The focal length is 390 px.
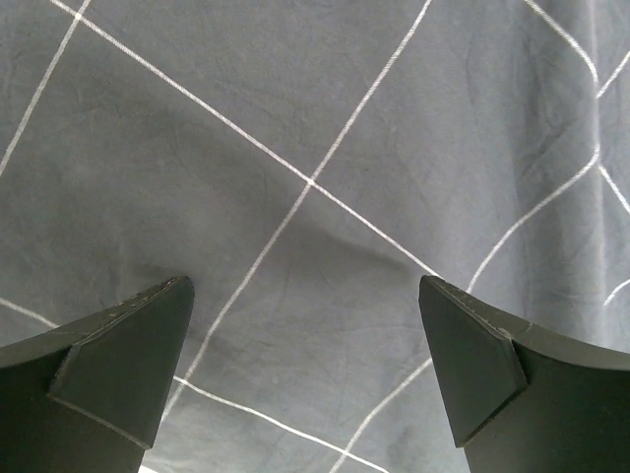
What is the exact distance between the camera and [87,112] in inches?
4.86

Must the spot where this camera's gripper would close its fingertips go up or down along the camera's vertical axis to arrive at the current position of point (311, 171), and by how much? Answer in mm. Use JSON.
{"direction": "up", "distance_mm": 42}

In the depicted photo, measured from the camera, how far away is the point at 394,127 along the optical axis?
0.143 meters

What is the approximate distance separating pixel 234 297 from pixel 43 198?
73mm

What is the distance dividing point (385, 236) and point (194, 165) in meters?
0.077

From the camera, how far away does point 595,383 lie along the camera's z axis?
0.056 m

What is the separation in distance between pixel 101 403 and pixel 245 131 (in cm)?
9.2

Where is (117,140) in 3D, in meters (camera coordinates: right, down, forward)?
(-0.067, -0.034, 0.127)

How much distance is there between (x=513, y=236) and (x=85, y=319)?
6.41 inches

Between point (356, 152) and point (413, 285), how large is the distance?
0.062m

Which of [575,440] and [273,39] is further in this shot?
[273,39]

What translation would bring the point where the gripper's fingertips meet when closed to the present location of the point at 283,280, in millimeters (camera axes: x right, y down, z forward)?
(-8, -1, 4)

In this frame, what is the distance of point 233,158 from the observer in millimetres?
136

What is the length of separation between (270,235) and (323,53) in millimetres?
67

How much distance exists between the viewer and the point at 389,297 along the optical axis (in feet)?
0.539

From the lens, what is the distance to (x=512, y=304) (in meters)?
0.177

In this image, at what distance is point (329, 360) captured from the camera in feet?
0.548

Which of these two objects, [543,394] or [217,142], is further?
[217,142]

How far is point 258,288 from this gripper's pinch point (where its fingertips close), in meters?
0.018

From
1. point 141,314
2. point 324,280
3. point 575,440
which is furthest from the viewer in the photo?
point 324,280

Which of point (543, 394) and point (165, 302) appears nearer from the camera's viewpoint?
point (543, 394)

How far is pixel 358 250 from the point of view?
0.155 meters

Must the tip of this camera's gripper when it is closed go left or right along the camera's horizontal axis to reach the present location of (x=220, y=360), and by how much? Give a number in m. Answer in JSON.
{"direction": "left", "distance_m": 0.034}

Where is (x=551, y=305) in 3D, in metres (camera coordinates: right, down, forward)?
(0.106, 0.029, 0.173)

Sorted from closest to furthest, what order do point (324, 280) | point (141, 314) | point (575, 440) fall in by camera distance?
point (575, 440) < point (141, 314) < point (324, 280)

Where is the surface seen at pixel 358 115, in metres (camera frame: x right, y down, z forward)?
(0.015, -0.046, 0.139)

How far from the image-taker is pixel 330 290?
0.158m
